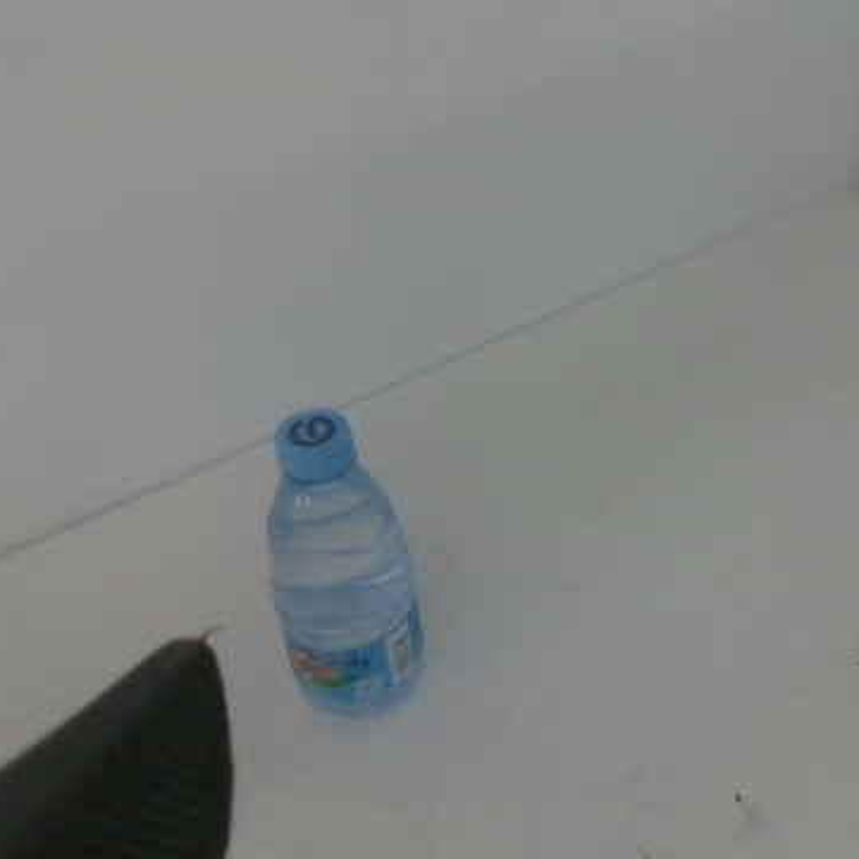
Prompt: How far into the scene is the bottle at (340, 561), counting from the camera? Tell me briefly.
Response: It's about 46.6 centimeters away.

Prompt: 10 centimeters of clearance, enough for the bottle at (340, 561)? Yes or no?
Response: Yes

